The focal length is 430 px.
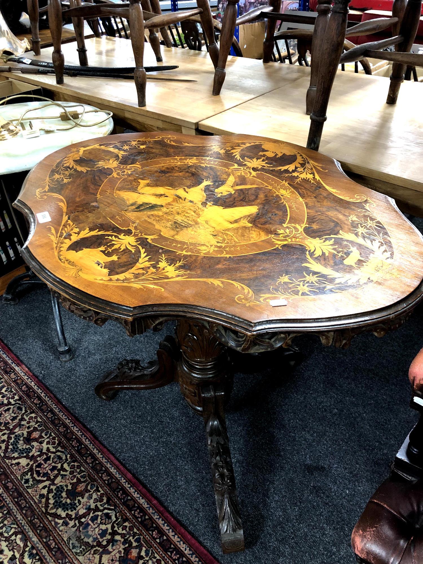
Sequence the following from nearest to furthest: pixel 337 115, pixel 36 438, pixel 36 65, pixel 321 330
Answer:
pixel 321 330, pixel 36 438, pixel 337 115, pixel 36 65

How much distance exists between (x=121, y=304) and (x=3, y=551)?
0.84 meters

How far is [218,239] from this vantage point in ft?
3.51

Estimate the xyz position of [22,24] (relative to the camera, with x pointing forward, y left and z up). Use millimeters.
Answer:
(4211, 1848, 2511)

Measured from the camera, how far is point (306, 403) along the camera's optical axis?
159cm

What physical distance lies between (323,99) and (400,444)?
1234 mm

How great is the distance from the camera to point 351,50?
1.58m

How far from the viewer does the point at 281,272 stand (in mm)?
949

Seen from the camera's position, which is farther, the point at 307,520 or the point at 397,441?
the point at 397,441

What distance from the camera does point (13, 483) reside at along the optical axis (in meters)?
1.32

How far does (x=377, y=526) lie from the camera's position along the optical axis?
2.56 feet

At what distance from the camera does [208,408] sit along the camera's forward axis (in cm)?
135

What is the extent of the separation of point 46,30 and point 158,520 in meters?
4.78

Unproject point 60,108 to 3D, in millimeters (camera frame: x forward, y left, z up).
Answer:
(2043, 716, 823)

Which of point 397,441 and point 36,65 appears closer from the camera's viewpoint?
point 397,441

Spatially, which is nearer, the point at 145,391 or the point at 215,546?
the point at 215,546

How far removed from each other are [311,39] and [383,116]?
2.71ft

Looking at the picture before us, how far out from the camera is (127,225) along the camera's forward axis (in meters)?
1.12

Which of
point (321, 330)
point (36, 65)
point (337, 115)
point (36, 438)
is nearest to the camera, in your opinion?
point (321, 330)

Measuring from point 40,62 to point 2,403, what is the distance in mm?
2234

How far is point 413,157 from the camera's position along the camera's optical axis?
65.4 inches

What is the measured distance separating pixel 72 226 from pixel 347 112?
1571 millimetres

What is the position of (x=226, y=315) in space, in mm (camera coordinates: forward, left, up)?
(838, -29, -65)
